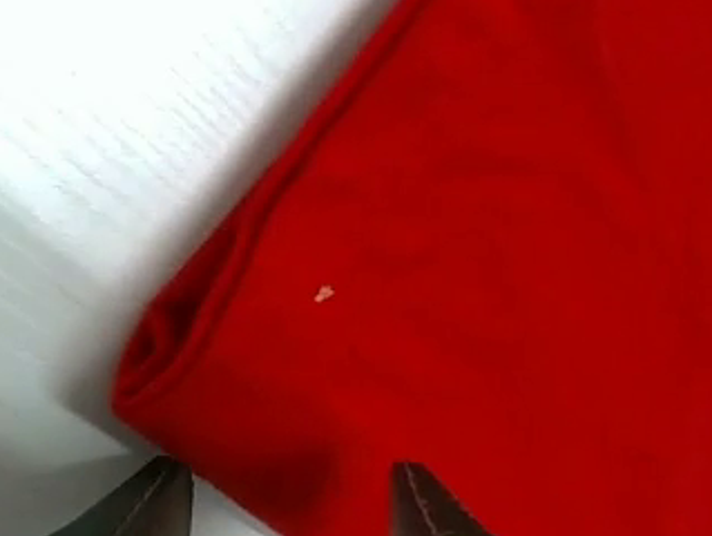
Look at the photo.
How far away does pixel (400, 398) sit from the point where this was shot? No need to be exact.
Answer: 0.17 metres
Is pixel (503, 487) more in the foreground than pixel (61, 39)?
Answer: No
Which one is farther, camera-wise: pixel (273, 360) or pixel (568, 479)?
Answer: Pixel (568, 479)
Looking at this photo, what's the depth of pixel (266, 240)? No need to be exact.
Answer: 0.14 metres
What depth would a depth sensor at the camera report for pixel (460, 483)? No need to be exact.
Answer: 0.19 metres
